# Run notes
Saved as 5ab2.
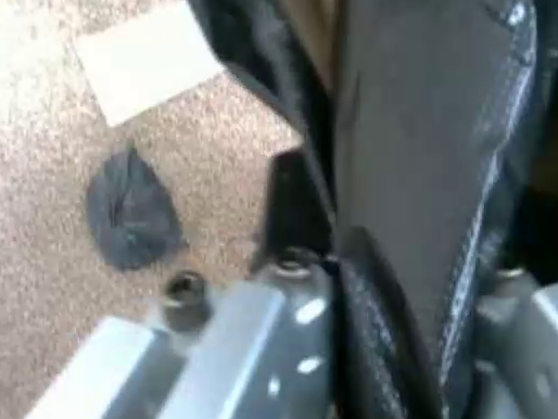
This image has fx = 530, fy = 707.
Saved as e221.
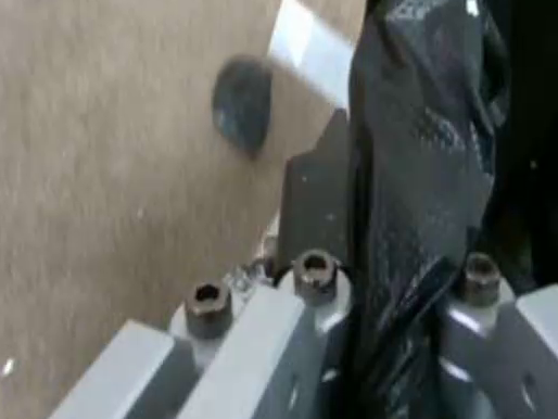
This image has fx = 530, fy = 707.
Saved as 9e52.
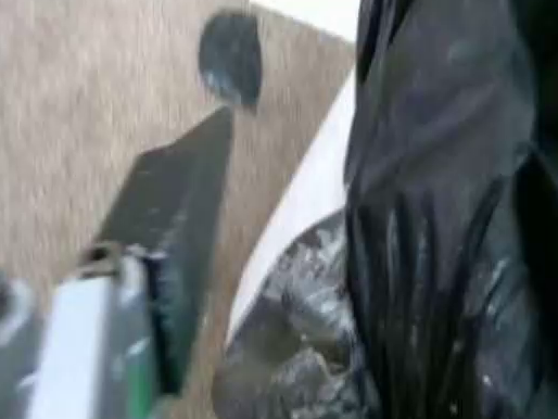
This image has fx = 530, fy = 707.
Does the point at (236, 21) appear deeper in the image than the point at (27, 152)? Yep.
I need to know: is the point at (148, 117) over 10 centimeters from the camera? Yep.
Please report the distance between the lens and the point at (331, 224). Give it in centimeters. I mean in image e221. 11.3
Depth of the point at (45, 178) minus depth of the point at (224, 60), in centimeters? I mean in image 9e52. -5.6
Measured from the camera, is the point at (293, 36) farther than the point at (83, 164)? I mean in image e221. Yep.
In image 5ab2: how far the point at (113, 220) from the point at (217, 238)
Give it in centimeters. 6.3
